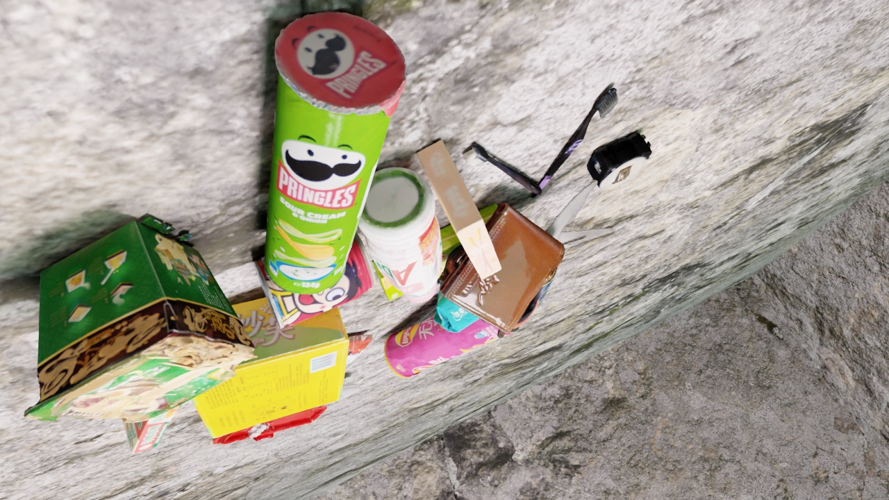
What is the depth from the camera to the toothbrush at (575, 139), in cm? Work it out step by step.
Edges: (616, 89), (538, 184)
Real span across the line of sight ≈ 13.0 cm
Span in pixels = √((616 - 538)² + (184 - 89)²) = 123 px
Focal length ≈ 640 px
Depth = focal length · real span / span in pixels = 640 · 13.0 / 123 = 67.6 cm
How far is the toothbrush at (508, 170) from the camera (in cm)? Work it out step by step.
Edges: (466, 148), (539, 194)
Real span across the line of sight ≈ 8.8 cm
Span in pixels = √((539 - 466)² + (194 - 148)²) = 86 px
Depth = focal length · real span / span in pixels = 640 · 8.8 / 86 = 65.5 cm
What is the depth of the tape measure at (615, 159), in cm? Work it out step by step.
Edges: (589, 172), (650, 145)
Real span across the line of sight ≈ 7.9 cm
Span in pixels = √((650 - 589)² + (172 - 145)²) = 67 px
Depth = focal length · real span / span in pixels = 640 · 7.9 / 67 = 75.5 cm
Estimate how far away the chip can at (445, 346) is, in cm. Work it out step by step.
Edges: (389, 366), (489, 322)
Real span across the line of sight ≈ 15.8 cm
Span in pixels = √((489 - 389)² + (366 - 322)²) = 109 px
Depth = focal length · real span / span in pixels = 640 · 15.8 / 109 = 92.8 cm
